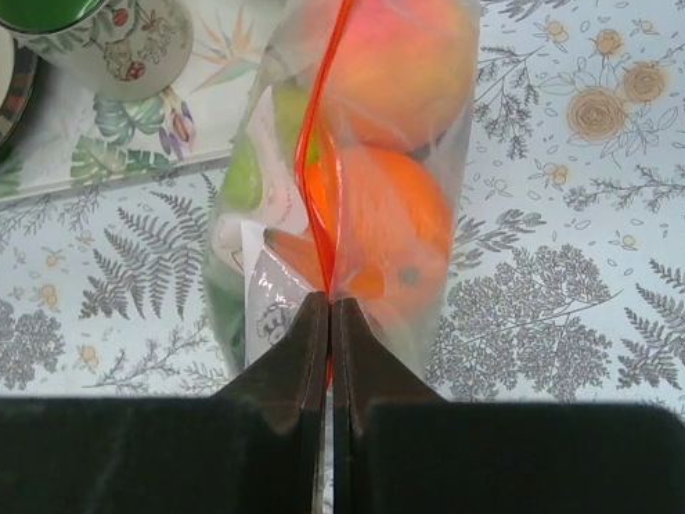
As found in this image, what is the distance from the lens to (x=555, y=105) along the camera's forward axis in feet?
1.279

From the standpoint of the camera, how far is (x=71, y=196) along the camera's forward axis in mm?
426

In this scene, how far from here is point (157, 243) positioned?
1.357ft

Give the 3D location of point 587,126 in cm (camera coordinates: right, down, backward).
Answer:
(17.5, -9.3, -38.6)

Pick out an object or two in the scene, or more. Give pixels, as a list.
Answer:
- clear zip-top bag (426,119)

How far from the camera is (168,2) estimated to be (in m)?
0.370

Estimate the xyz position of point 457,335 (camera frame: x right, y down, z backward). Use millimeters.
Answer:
(80, 55, -381)

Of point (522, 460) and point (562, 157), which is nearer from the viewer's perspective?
point (522, 460)

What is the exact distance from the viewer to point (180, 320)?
40.5cm

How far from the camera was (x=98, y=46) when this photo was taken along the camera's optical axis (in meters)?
0.335

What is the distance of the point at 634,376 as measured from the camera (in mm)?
365

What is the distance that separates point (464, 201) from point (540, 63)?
0.118m

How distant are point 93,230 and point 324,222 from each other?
13.18 inches

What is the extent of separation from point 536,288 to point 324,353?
12.19 inches

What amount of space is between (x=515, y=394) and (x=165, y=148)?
0.312 m

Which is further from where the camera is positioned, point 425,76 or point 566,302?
point 566,302

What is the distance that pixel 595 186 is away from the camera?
38.1cm

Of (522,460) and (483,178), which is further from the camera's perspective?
(483,178)
